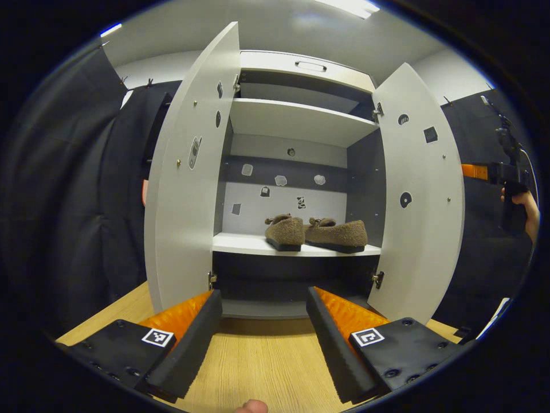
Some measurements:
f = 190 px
Prompt: Find the cabinet and give the pixel.
Response: <299, 123>

Prompt: How far is pixel <301, 74> located from pixel <229, 335>? Measure in millimeters. Roughly is fine. Number only.
Response: 973

Prompt: Camera-wise, pixel <405, 255> or pixel <185, 254>, which is closer?
Response: pixel <185, 254>

